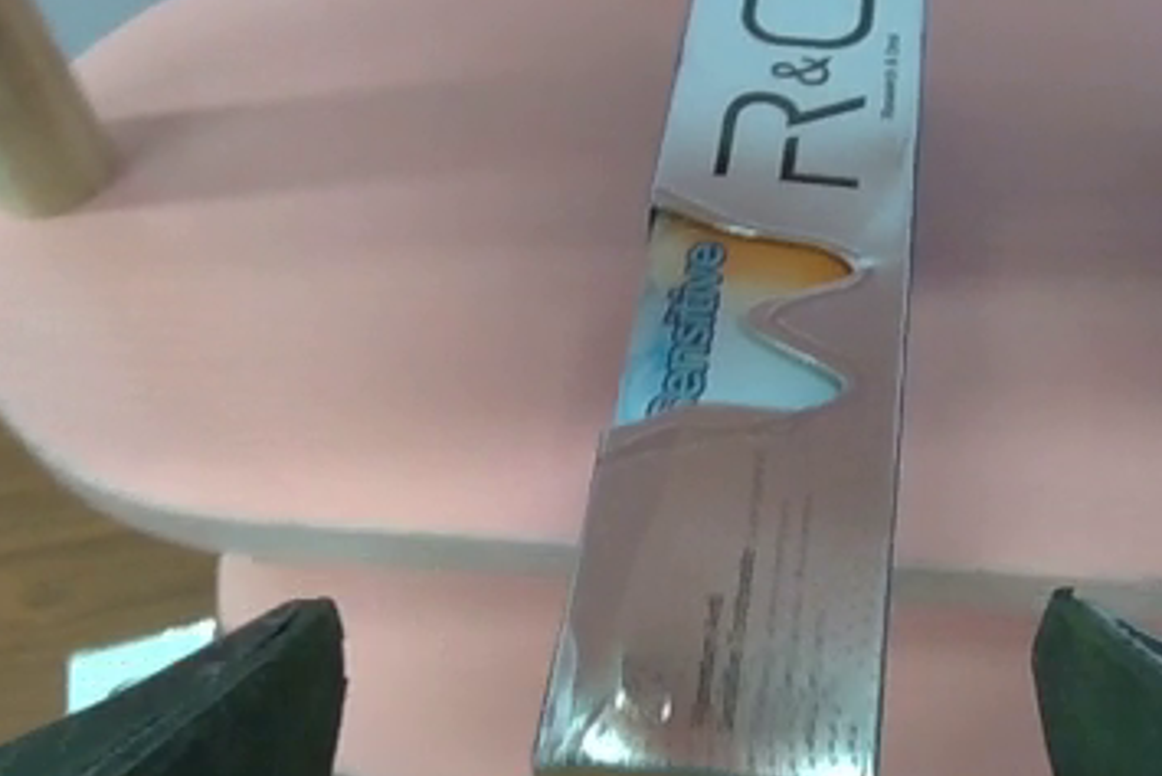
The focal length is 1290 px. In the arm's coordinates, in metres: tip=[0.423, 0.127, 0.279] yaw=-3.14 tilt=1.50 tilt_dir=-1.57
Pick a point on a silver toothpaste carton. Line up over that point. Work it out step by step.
Silver toothpaste carton: pixel (754, 388)
Going straight down, the gripper lands at: (698, 732)
Error right in the image ≈ 0.009 m
Error up in the image ≈ 0.058 m
Image right, in the arm's axes = (cos(yaw), sin(yaw)) = (cos(-3.14), sin(-3.14)) = (-1.000, -0.002)
Image up, in the arm's axes = (-sin(yaw), cos(yaw)) = (0.002, -1.000)
Move = error right * image right + error up * image up = 0.009 * (-1.000, -0.002) + 0.058 * (0.002, -1.000) = (-0.009, -0.058) m
Goal = tip + move = (0.423, 0.127) + (-0.009, -0.058) = (0.414, 0.069) m
Distance to move = sqrt((-0.009)^2 + (-0.058)^2) = 0.059 m
Lined up already (within 0.02 m)? 0.059 >= 0.02, so no
